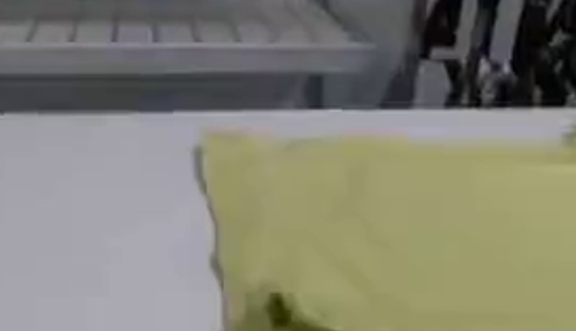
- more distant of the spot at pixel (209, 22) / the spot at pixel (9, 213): spot at pixel (209, 22)
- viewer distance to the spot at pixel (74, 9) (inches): 43
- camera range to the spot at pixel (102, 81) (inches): 50
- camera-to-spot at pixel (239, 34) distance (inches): 41
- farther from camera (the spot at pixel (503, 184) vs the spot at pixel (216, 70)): spot at pixel (216, 70)
